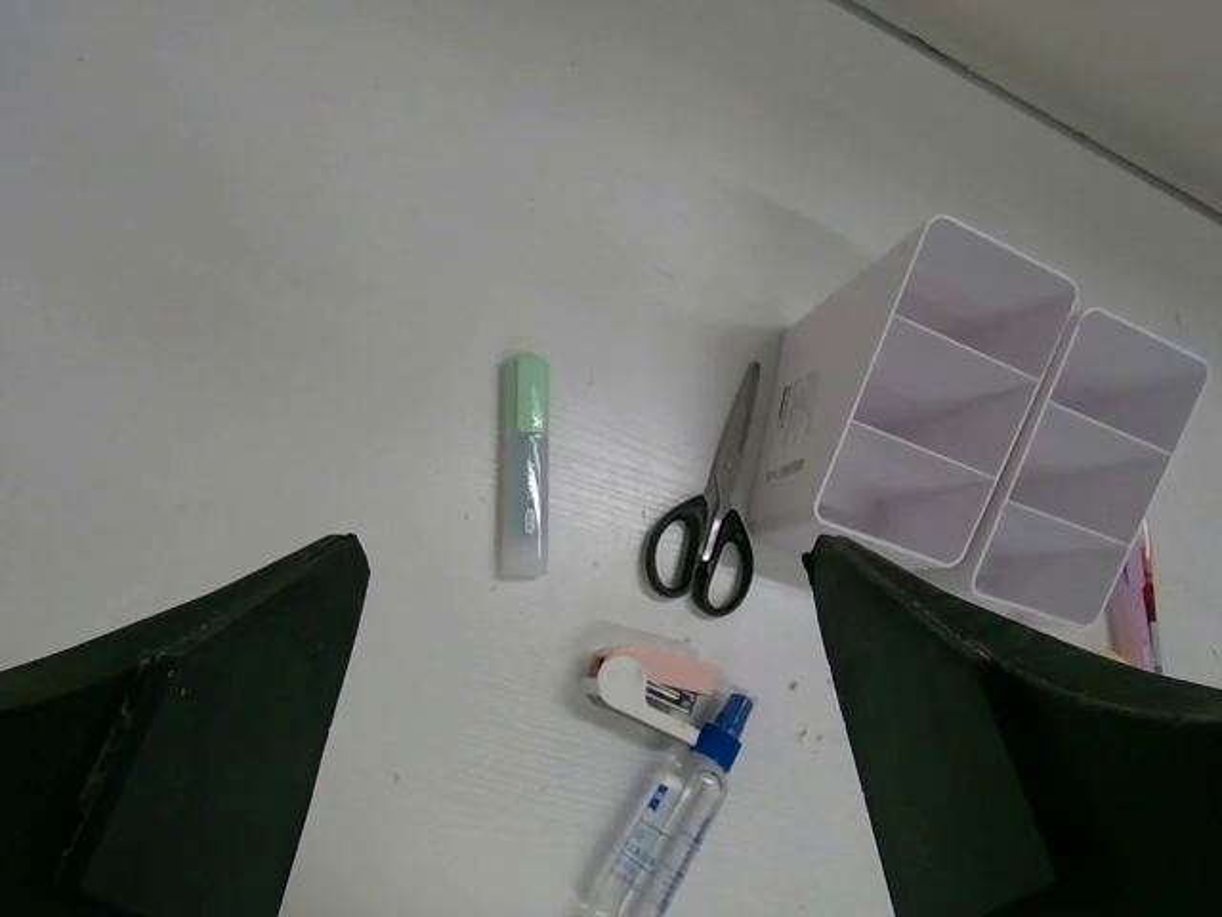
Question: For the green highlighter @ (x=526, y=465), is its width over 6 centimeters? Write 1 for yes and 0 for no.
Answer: 0

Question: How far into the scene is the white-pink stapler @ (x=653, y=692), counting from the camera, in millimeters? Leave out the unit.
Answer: 378

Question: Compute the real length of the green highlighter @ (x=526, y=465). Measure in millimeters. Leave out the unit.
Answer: 119

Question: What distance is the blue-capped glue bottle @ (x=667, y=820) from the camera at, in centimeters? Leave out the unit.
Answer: 38.5

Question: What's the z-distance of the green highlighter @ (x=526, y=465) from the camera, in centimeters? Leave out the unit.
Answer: 38.8

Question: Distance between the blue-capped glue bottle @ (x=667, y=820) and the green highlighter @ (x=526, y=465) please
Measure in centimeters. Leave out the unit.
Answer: 19.8

